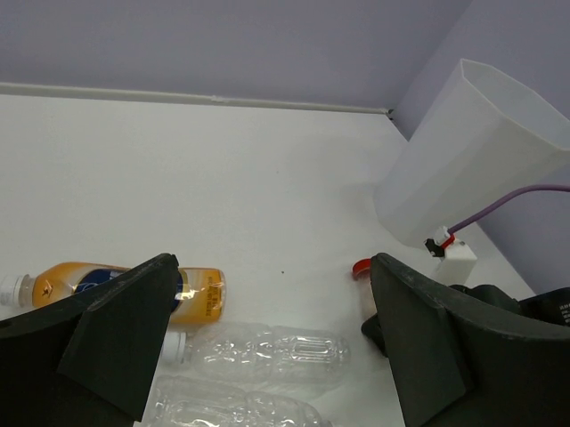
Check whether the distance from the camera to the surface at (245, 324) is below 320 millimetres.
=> Nope
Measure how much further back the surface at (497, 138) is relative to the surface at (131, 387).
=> 357 millimetres
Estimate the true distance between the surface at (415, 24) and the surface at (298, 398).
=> 826 millimetres
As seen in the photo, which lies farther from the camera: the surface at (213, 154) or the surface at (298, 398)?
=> The surface at (213, 154)
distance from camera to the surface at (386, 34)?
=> 798 millimetres
